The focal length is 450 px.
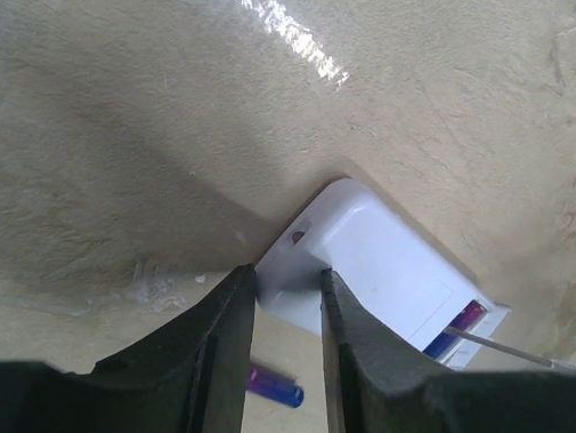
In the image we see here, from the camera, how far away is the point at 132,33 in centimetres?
10.4

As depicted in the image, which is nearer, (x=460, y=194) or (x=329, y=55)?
(x=329, y=55)

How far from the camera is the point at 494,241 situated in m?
0.214

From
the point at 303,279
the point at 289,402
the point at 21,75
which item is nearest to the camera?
the point at 21,75

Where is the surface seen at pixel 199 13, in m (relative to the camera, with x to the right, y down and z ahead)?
(-0.022, -0.049, 0.107)

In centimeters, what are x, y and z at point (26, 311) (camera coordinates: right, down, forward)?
(-7.5, 2.7, 13.2)

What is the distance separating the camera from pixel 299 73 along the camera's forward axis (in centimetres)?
12.6

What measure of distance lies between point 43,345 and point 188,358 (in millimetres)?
88

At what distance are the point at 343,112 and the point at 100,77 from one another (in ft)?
0.230

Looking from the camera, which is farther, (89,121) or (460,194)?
(460,194)

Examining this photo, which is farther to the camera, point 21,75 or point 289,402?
point 289,402

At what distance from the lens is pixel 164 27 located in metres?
0.106

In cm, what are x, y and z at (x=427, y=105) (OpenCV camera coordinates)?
(4.8, -3.9, 15.1)

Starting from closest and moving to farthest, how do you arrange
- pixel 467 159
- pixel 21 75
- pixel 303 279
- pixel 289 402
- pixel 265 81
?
pixel 21 75, pixel 265 81, pixel 303 279, pixel 467 159, pixel 289 402

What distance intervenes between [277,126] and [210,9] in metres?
0.038

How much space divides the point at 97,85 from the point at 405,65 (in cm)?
9.0

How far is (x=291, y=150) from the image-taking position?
0.139m

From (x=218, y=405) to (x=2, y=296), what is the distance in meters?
0.078

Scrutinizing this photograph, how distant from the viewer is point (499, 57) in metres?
0.152

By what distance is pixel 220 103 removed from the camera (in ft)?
0.399

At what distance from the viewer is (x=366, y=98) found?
0.458ft

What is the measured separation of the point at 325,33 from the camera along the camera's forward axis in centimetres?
12.3

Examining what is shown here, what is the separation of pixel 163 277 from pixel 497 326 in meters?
0.212
